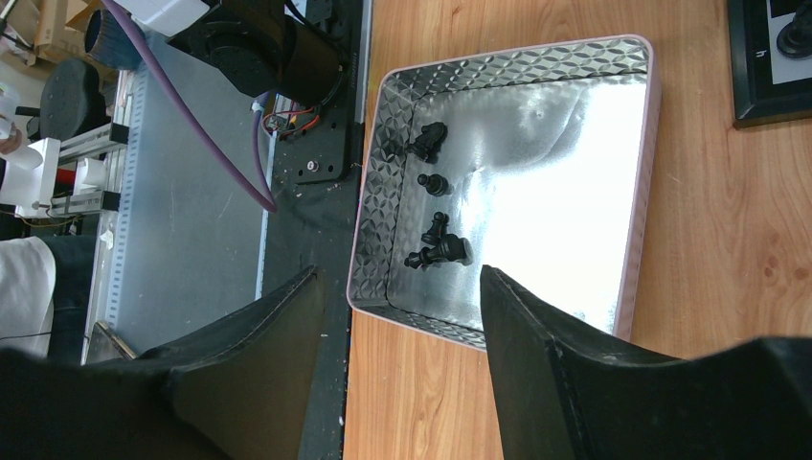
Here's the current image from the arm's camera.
is the tray located at (548,109) left of my fingertips? Answer: No.
would the gripper's fingertips end up short of the tray located at (548,109) after going 10 centimeters forward? Answer: Yes.
Answer right or left: which side of the gripper is the black pawn located at (430,239) on in the image? Answer: Right.
Is the tray located at (548,109) down or up from the black pawn located at (430,239) as it appears in the image? Answer: Up.
Moving the gripper 4 centimeters ahead, are its fingertips carried past the black pawn located at (430,239)? Answer: No.
